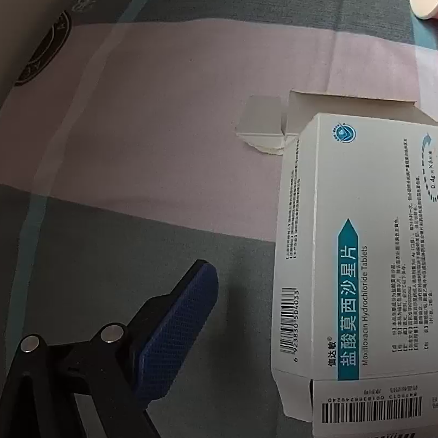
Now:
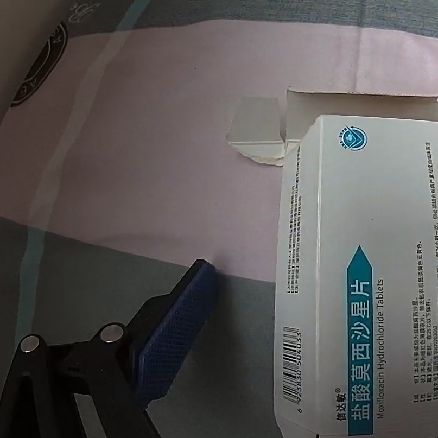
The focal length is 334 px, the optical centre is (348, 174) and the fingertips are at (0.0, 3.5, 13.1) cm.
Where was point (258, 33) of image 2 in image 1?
[247, 33]
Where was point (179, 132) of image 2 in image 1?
[177, 114]
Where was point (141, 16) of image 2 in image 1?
[142, 10]
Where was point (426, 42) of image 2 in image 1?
[392, 45]
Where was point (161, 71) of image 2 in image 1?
[160, 61]
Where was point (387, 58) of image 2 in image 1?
[357, 59]
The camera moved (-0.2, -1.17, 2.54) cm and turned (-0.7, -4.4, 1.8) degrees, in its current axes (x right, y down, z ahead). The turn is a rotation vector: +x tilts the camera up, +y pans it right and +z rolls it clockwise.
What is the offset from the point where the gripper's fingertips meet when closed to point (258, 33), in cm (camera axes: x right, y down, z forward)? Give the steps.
Match in image 1: (247, 33)
Lens distortion: too large to triangulate
Depth by eye ≈ 16.3 cm
Right of the camera ≈ -4.9 cm
Down from the camera ≈ -7.5 cm
Offset = (right, down, depth) - fingertips = (-4.9, -7.5, 16.3) - (0.0, 3.5, 13.1) = (-4.9, -11.0, 3.2) cm
Between the fingers? no
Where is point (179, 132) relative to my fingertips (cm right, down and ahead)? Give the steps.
Match in image 1: (177, 114)
Lens distortion: too large to triangulate
Depth by eye ≈ 13.7 cm
Right of the camera ≈ -7.7 cm
Down from the camera ≈ -1.9 cm
Offset = (right, down, depth) - fingertips = (-7.7, -1.9, 13.7) - (0.0, 3.5, 13.1) = (-7.7, -5.4, 0.6) cm
Between the fingers? no
